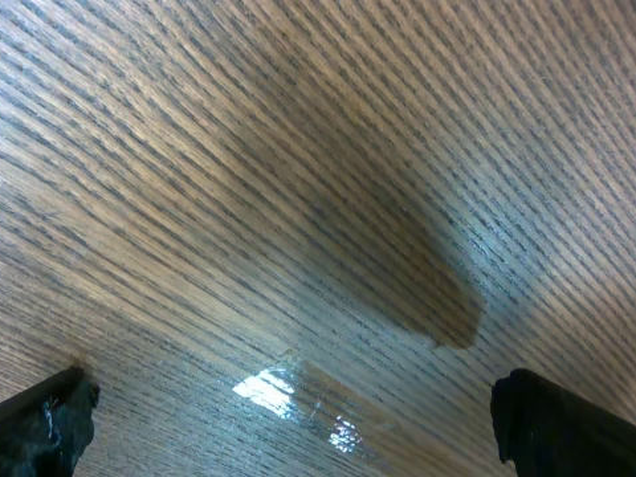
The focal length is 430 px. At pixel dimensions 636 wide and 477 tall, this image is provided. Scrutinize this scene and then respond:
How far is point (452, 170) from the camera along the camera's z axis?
0.276 ft

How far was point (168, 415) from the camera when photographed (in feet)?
0.34

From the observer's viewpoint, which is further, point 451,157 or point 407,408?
point 407,408

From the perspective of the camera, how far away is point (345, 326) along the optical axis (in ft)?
0.32

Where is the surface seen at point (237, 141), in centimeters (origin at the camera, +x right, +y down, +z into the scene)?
(-1.4, -1.7, 7.5)

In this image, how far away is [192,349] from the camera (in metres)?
0.10

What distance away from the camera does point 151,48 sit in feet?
0.22

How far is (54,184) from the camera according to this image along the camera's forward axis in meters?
0.07

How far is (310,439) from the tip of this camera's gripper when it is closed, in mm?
28

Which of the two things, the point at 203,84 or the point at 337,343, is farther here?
the point at 337,343

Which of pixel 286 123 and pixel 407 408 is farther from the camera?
pixel 407 408

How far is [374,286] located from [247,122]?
0.144 feet

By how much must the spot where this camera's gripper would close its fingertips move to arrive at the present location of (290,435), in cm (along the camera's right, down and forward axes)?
(-0.2, 1.8, 1.7)

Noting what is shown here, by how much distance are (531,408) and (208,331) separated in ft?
0.22

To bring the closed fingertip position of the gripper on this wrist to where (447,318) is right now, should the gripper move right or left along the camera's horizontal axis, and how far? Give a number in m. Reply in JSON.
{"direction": "right", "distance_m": 0.035}

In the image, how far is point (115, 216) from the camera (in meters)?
0.08

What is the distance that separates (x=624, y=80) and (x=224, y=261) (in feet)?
0.27

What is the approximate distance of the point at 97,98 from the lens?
6.8 cm

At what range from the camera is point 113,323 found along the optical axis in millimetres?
88

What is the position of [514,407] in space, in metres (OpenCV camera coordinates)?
(0.042, 0.036, 0.093)

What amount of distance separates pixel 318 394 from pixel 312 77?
0.07m

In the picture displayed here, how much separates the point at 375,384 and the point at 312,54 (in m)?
0.08

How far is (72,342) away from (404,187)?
0.08 meters

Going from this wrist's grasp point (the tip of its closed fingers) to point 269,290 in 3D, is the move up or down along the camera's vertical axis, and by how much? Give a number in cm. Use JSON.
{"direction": "up", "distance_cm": 2.3}

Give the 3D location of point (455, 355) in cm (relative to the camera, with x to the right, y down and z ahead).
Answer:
(3.4, 2.9, 10.8)
